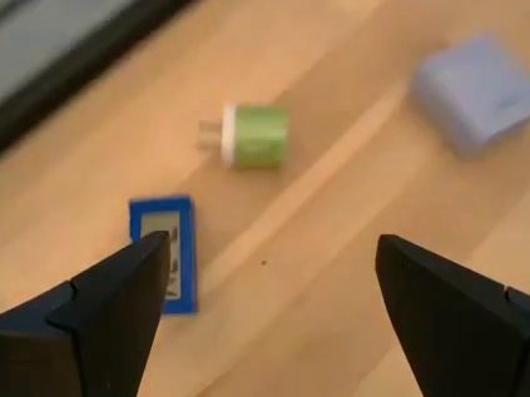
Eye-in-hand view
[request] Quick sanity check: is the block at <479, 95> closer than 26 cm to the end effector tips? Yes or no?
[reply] yes
